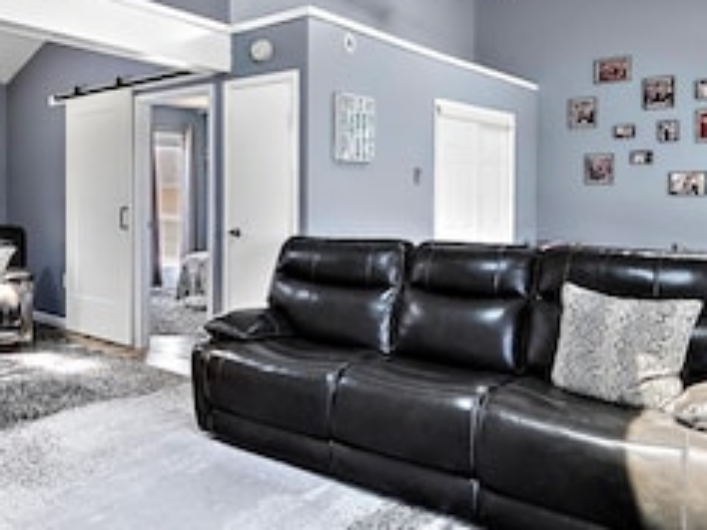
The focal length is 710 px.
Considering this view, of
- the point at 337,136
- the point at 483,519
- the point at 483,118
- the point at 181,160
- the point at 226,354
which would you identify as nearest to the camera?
the point at 483,519

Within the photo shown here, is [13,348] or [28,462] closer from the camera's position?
[28,462]

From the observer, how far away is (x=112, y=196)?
563 cm

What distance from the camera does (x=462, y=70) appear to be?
6.61 m

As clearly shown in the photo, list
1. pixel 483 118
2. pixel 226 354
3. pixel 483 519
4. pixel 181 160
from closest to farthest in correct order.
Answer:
pixel 483 519
pixel 226 354
pixel 483 118
pixel 181 160

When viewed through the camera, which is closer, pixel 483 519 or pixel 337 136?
pixel 483 519

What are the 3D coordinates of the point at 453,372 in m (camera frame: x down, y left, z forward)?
(0.41, -0.33, 3.08)

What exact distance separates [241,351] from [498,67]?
230 inches

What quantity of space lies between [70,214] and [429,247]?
3.83 m

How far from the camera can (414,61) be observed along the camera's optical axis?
596 centimetres

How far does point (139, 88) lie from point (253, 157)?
1.21 metres

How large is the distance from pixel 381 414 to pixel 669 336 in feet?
3.27

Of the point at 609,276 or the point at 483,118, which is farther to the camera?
the point at 483,118

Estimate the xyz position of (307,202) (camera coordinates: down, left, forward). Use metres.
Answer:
(-0.44, 0.37, 4.83)

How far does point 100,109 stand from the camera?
5.64 meters

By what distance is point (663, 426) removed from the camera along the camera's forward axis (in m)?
2.50

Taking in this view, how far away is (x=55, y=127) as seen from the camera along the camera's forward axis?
622 centimetres

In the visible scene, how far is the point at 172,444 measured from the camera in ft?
10.8

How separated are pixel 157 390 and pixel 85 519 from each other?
5.88 feet

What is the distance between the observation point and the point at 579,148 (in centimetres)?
784

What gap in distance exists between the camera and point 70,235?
19.8ft

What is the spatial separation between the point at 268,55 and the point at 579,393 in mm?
3052

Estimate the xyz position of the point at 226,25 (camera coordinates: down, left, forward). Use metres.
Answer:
(-1.75, 0.96, 4.99)
